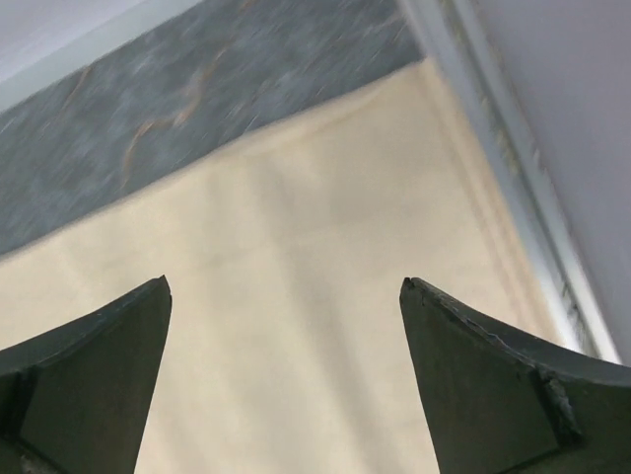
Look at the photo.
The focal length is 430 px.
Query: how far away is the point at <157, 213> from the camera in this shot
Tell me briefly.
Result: The depth of the point at <157, 213> is 27.2 centimeters.
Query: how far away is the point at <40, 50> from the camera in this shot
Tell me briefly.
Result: The depth of the point at <40, 50> is 28.5 centimeters.
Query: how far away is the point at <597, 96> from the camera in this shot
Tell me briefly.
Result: The depth of the point at <597, 96> is 23.4 centimeters.
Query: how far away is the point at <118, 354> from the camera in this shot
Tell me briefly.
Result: The depth of the point at <118, 354> is 10.1 centimeters.
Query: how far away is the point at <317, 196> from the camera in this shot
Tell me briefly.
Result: The depth of the point at <317, 196> is 25.5 centimeters.
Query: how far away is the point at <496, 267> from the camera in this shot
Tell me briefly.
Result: The depth of the point at <496, 267> is 24.1 centimeters.
